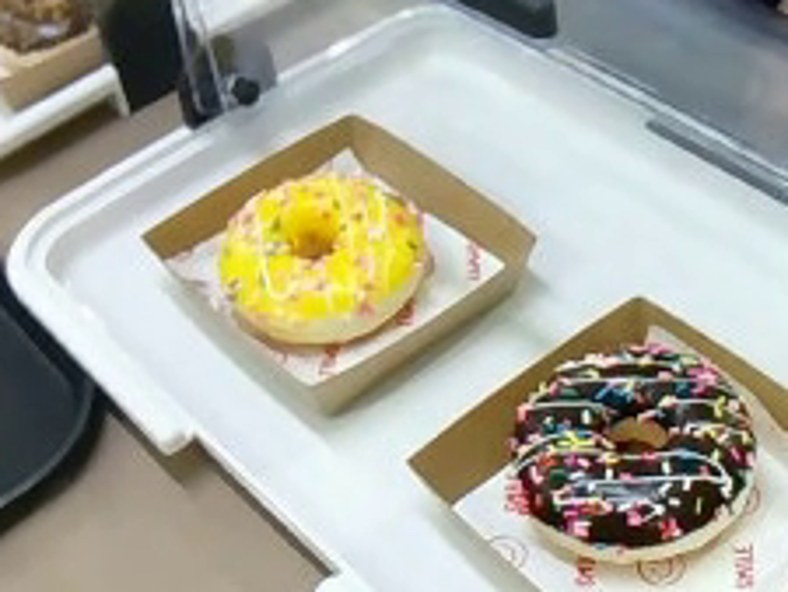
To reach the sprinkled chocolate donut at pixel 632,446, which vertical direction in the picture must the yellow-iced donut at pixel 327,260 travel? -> down
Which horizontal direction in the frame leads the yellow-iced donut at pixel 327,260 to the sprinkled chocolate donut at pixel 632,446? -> right
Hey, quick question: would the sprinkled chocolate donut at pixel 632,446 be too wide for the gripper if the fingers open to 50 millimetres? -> yes
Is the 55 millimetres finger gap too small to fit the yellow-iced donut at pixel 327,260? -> yes
